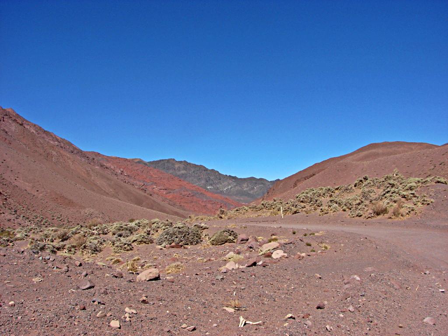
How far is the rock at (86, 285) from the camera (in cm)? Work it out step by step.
Opposite edges: (78, 286), (94, 283)
Real size ≈ 33.7 cm
Size in pixels = √((94 - 78)² + (286 - 283)²) = 16 px
Focal length ≈ 300 px
Depth = focal length × real size / size in pixels = 300 × 33.7 / 16 = 631.9 cm
